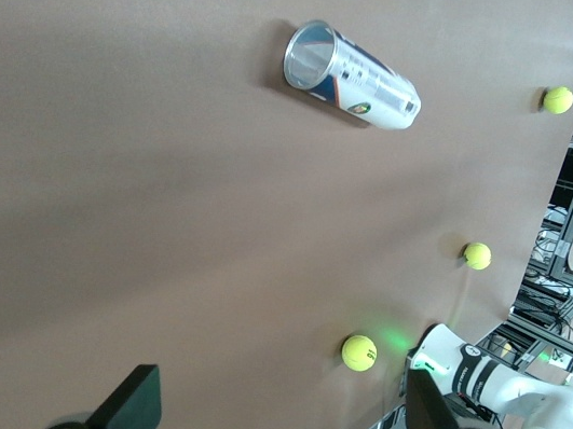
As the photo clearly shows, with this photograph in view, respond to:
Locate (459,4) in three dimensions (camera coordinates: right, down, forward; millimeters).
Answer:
(287, -349, 692)

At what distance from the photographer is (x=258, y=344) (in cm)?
63.7

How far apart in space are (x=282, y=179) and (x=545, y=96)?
0.891 metres

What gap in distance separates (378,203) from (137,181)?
0.428m

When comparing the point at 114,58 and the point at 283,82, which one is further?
the point at 283,82

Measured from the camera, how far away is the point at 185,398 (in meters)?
0.572

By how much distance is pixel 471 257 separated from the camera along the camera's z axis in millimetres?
1030

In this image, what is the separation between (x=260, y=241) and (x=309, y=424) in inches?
18.58

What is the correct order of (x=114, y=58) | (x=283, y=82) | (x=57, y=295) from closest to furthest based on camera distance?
(x=114, y=58) < (x=57, y=295) < (x=283, y=82)

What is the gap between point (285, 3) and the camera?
0.476 m

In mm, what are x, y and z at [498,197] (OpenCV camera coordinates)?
(567, -45, 1091)

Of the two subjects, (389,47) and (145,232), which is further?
(389,47)

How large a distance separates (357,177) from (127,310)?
0.386 m

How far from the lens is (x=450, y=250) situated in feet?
3.286

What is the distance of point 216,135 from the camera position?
47.2 centimetres

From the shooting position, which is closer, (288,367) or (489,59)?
(288,367)

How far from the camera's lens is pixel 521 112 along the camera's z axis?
101.2cm

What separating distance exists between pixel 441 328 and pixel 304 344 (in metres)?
0.530

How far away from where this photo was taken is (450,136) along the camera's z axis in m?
0.814

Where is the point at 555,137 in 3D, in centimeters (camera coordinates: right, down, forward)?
(82.8, -23.8, 124.8)

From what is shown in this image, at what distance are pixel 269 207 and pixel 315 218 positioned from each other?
0.097 meters

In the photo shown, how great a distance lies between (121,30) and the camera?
1.239 feet

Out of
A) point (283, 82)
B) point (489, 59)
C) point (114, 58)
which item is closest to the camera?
point (114, 58)
